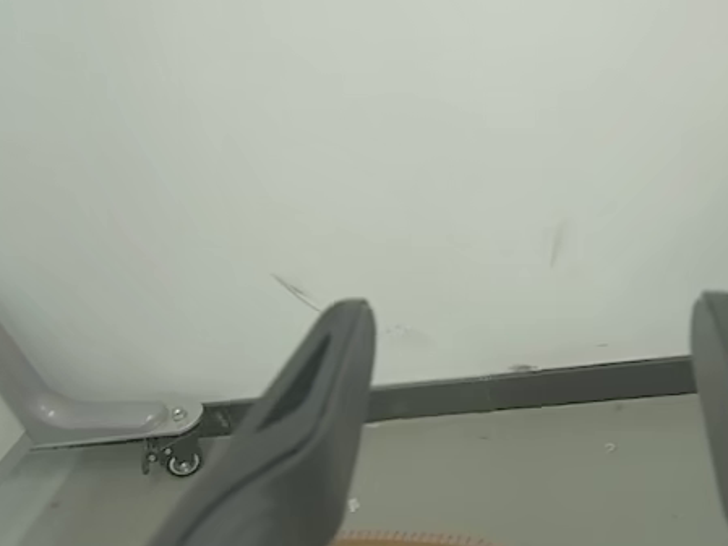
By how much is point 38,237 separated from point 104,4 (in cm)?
26.6

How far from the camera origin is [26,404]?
89.6 cm

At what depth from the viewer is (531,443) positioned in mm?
751

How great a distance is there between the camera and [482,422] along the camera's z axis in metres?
0.797

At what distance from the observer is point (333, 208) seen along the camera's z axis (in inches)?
27.99

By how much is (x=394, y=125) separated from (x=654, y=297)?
26.7 centimetres

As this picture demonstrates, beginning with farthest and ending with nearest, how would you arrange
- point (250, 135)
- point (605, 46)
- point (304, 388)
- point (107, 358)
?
point (107, 358) → point (250, 135) → point (605, 46) → point (304, 388)

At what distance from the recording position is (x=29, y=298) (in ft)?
2.873

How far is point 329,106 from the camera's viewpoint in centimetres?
65.2

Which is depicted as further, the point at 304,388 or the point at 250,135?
the point at 250,135

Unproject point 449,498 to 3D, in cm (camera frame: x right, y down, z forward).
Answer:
(8.1, 20.8, 73.2)

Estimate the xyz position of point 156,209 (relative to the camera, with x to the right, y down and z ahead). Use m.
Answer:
(-0.183, -0.057, 0.766)

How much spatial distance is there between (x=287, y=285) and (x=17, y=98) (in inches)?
10.95

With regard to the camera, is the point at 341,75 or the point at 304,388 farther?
the point at 341,75

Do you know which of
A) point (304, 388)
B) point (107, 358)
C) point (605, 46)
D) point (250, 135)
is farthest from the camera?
point (107, 358)

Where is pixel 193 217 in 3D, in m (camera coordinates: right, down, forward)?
(-0.149, -0.050, 0.761)

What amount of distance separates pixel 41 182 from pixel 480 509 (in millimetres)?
499

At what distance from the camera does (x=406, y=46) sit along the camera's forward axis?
60.1cm

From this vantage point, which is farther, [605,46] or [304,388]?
[605,46]

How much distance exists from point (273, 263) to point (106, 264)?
172mm

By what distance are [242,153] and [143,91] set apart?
0.091 m

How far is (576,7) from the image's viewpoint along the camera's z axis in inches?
21.43

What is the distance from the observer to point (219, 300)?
81.4cm
